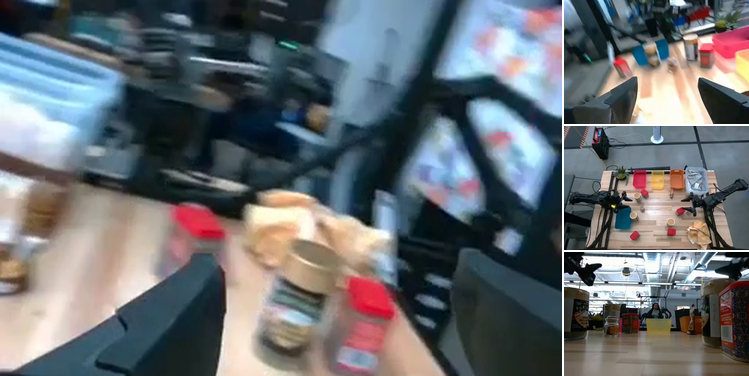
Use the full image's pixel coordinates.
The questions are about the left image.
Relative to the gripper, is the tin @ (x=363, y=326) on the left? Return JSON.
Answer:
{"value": false}
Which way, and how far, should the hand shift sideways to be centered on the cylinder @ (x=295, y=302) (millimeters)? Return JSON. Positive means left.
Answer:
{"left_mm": 8}
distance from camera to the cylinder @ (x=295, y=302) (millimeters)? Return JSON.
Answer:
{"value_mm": 446}
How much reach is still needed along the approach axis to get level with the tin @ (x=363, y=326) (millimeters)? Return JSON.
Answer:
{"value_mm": 300}
